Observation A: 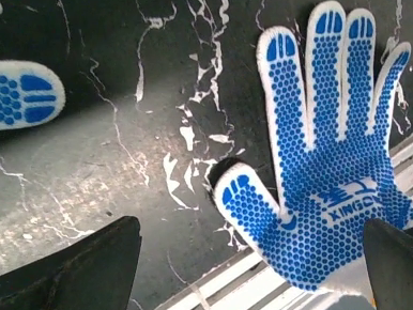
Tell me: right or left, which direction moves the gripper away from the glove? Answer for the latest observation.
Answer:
Left
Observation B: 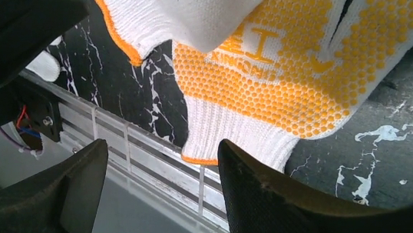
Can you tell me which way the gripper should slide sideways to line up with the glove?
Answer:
Right
